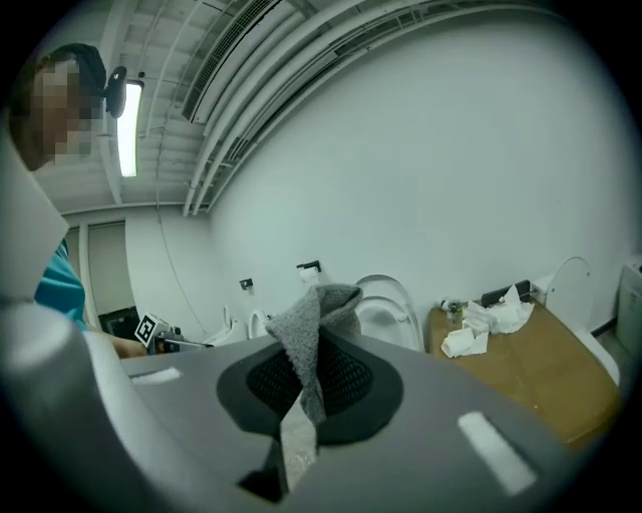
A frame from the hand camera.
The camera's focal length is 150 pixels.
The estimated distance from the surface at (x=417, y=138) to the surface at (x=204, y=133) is 184.5 centimetres.
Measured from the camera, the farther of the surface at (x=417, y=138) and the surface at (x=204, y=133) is the surface at (x=204, y=133).
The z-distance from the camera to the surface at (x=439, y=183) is 66.7 centimetres.
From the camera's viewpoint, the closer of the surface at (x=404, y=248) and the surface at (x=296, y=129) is the surface at (x=404, y=248).
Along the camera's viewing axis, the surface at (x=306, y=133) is 109.7 centimetres out.
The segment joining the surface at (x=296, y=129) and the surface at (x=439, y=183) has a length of 123.9 centimetres.
